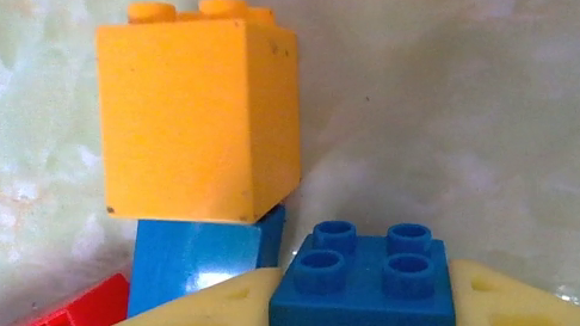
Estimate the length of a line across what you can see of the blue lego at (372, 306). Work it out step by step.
Real span ≈ 2.9 cm
Endpoints: (270, 306), (454, 306)
Span in the image = 454 - 270 = 184 px
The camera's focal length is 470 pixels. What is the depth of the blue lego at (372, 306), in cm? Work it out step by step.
Distance = focal length · real span / span in the image = 470 · 2.9 / 184 = 7.4 cm
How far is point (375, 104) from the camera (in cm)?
11.3
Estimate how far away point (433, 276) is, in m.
0.077
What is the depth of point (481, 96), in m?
0.108
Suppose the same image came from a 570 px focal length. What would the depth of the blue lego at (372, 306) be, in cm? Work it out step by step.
Distance = focal length · real span / span in the image = 570 · 2.9 / 184 = 9.0 cm
